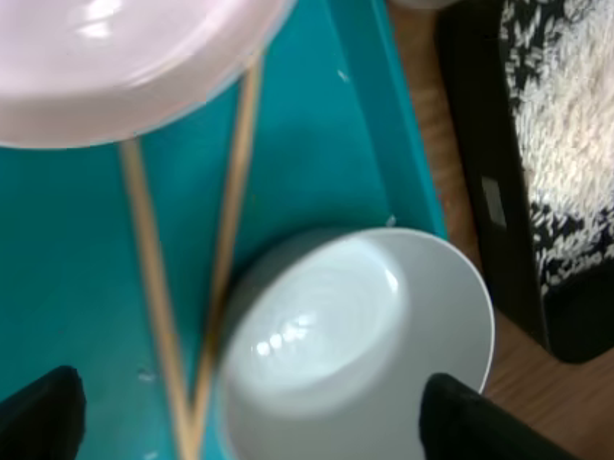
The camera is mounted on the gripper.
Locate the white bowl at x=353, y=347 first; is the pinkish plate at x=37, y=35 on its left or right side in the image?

Left

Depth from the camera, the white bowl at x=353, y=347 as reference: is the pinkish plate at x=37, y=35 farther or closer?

Closer

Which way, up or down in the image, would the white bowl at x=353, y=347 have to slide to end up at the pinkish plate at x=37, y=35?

Up

